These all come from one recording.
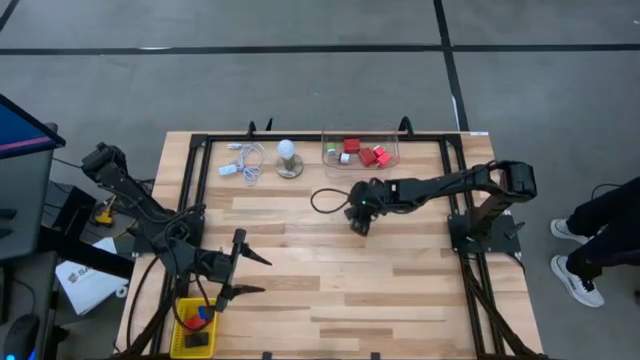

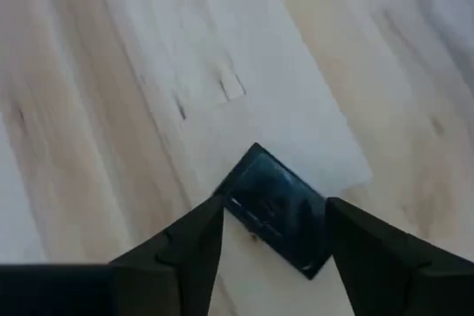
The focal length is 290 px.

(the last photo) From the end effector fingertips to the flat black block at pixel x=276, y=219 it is 26 millimetres.
